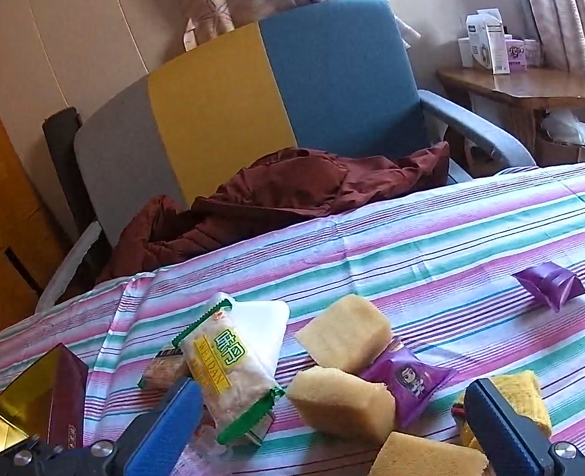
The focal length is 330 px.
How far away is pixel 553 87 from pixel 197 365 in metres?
1.071

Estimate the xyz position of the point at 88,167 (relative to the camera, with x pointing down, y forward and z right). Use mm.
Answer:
(-272, 968, -722)

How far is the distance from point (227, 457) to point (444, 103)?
2.918 feet

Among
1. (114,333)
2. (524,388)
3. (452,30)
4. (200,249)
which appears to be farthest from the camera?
(452,30)

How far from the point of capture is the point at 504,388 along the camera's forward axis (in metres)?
0.136

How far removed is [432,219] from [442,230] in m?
0.025

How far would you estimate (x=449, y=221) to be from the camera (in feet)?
1.152

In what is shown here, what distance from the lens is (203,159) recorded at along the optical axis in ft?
3.027

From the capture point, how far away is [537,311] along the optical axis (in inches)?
8.55

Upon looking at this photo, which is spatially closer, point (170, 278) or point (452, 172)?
point (170, 278)

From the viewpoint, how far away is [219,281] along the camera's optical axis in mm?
406

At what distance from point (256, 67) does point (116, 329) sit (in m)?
0.745

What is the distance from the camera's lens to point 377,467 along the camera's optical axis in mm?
114

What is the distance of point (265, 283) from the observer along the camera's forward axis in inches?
14.59

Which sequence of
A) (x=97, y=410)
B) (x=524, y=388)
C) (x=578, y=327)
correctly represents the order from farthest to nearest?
(x=97, y=410)
(x=578, y=327)
(x=524, y=388)

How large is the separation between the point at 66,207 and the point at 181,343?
1.494 metres

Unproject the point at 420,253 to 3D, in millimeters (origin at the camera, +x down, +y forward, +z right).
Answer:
(14, 326, 136)

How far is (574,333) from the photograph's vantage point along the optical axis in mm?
184

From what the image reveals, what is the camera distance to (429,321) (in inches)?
10.06

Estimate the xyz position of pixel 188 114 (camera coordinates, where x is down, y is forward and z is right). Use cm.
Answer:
(-36.8, 87.9, -31.1)

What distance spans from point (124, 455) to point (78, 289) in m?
1.142

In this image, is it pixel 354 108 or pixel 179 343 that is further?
pixel 354 108

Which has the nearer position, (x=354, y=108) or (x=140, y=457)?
(x=140, y=457)
